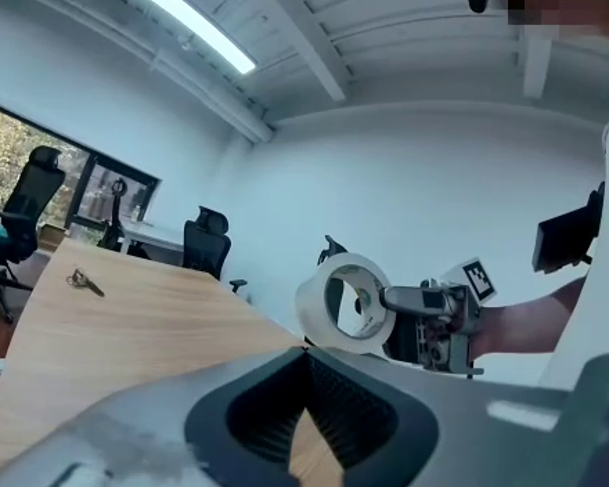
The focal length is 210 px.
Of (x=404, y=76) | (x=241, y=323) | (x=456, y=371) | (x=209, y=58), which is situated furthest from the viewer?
(x=209, y=58)

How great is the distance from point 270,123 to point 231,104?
0.580 meters

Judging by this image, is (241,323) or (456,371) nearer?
(456,371)

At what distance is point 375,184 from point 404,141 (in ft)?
1.447

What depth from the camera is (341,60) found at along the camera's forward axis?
158.0cm

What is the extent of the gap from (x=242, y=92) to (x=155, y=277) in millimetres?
2844

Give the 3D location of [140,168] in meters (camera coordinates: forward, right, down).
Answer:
(2.055, -1.998, -0.921)

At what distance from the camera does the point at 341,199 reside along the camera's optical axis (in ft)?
5.549

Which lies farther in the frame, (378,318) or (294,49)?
(294,49)

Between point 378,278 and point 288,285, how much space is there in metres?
1.558

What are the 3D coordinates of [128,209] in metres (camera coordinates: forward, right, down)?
(2.169, -2.263, -0.429)

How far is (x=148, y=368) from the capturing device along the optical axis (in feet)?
0.940

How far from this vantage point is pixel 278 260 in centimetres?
188.0

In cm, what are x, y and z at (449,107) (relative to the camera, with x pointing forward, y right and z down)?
(130.3, 116.3, -107.6)

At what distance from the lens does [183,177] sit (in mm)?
2458

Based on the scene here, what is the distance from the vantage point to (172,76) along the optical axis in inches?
63.32

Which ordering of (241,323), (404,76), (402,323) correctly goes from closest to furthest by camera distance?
(402,323)
(241,323)
(404,76)

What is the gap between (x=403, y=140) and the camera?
1505 mm

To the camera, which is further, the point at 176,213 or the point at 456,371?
the point at 176,213

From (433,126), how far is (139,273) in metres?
2.095

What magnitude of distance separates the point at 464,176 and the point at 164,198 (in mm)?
3135

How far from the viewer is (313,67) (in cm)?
150.3

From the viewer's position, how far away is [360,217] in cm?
155.6
